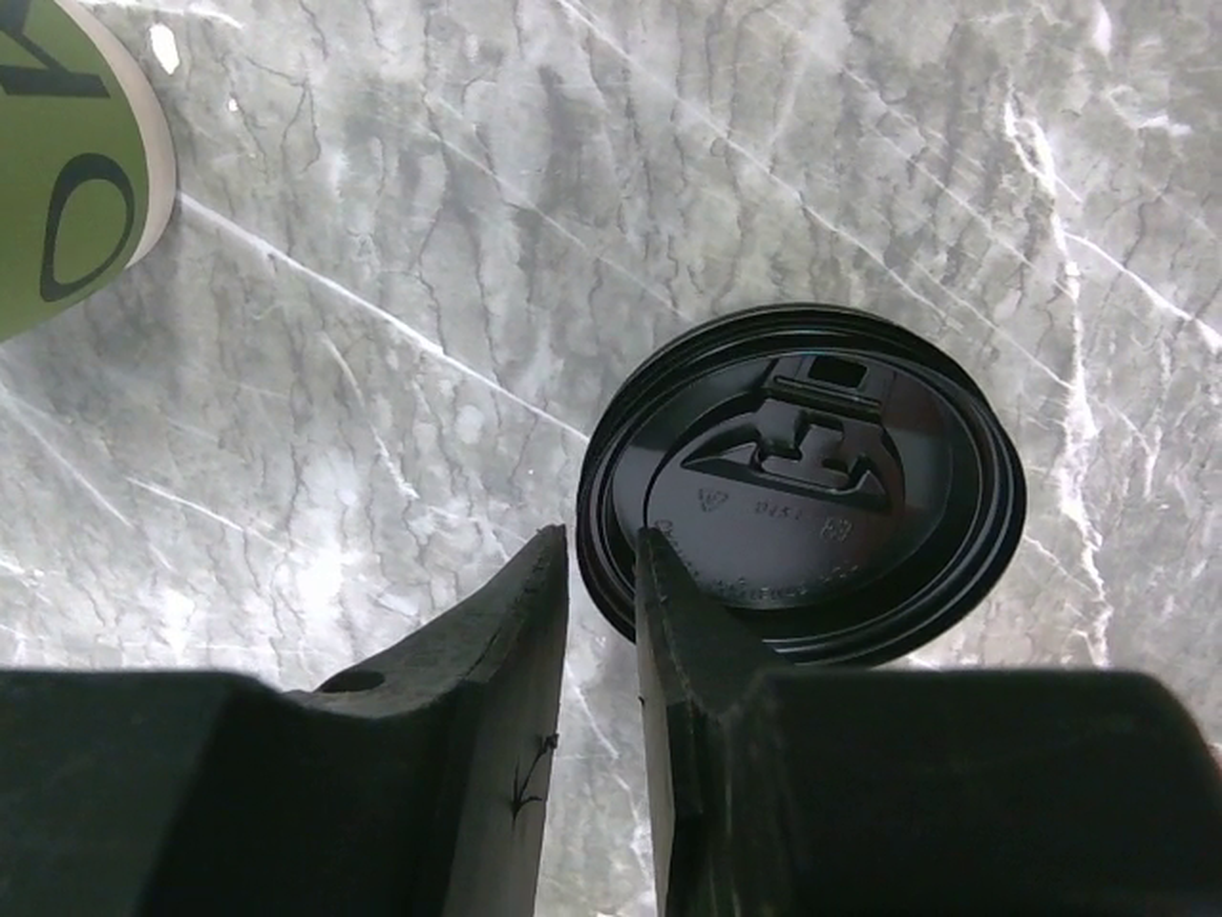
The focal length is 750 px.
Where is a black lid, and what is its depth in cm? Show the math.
Position in the image: (829, 476)
Endpoints: (588, 451), (1023, 513)
Size in the image = sqrt((1023 - 588)^2 + (513 - 451)^2) = 439 px
Actual size ≈ 10.2 cm
Depth = focal length * actual size / size in the image = 750 * 10.2 / 439 = 17.4 cm
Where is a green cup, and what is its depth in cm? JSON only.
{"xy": [86, 151], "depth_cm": 12.7}
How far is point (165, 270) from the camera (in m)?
0.170
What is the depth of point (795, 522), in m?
0.175
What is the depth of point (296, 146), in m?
0.157
